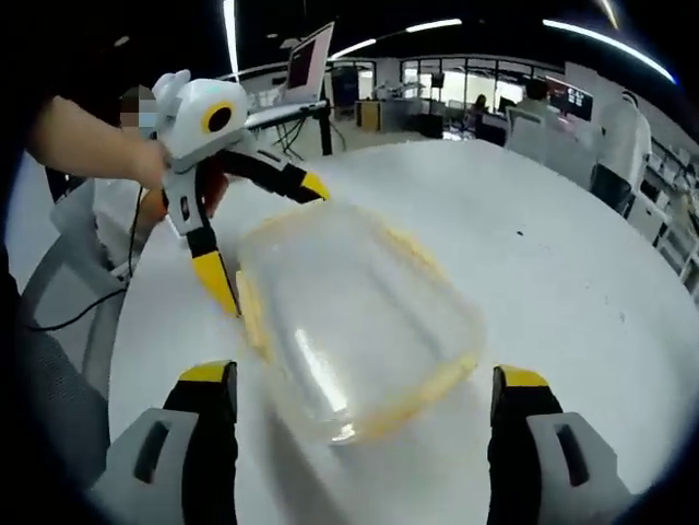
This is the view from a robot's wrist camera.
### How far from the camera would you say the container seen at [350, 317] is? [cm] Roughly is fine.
20 cm from the camera.

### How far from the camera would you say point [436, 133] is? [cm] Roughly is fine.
375 cm from the camera.

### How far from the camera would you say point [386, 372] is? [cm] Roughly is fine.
16 cm from the camera.

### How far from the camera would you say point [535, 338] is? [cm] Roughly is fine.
16 cm from the camera.

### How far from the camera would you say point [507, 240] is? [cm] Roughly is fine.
27 cm from the camera.

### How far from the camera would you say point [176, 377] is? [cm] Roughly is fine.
15 cm from the camera.

